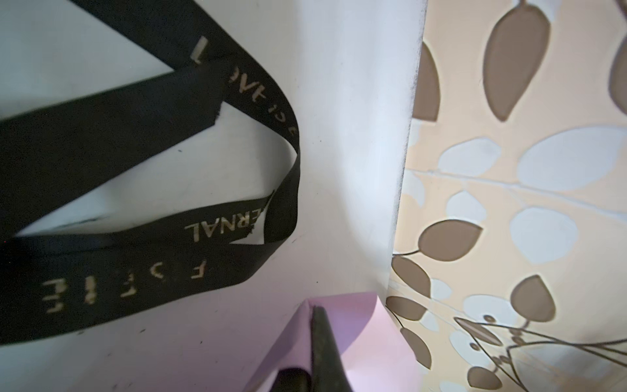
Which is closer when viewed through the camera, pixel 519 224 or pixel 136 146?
pixel 136 146

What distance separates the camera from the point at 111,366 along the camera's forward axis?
0.104 metres

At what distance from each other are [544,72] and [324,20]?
26.7 centimetres

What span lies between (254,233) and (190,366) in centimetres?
8.6

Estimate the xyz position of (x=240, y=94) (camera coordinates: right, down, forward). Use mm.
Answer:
(-37, -48, 110)

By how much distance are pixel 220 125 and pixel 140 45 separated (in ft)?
0.130

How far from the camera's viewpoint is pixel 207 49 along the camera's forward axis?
0.297ft

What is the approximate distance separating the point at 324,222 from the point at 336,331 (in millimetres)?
114

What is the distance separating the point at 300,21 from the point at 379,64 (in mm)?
111

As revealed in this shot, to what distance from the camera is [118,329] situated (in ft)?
0.335

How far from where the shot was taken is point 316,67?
15.2 centimetres

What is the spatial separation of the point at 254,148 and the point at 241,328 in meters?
0.126

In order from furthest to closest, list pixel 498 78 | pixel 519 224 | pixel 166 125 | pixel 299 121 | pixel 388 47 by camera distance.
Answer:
pixel 519 224, pixel 498 78, pixel 388 47, pixel 299 121, pixel 166 125

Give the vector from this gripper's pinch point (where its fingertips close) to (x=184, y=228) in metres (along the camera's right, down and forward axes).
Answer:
(-0.064, -0.036, 0.016)

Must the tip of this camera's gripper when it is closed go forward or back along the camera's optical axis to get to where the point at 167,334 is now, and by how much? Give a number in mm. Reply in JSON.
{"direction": "forward", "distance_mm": 27}

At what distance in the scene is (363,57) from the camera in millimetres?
190

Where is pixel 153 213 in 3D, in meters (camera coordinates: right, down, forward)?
(-0.073, 0.007, 0.100)

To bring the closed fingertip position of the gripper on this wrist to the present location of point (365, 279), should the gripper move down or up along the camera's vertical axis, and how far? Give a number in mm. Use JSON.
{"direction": "down", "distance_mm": 74}

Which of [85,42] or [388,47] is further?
[388,47]

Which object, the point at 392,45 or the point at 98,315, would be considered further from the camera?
the point at 392,45

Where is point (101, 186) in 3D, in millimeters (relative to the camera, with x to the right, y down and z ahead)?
(-81, -4, 83)

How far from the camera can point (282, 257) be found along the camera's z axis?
17.9 centimetres

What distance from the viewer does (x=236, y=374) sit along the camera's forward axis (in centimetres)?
17.5

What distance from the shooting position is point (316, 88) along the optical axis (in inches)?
6.16

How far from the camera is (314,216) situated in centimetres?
19.8

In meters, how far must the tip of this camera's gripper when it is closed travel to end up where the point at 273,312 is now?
0.110

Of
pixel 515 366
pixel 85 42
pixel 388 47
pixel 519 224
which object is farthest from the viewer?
pixel 515 366
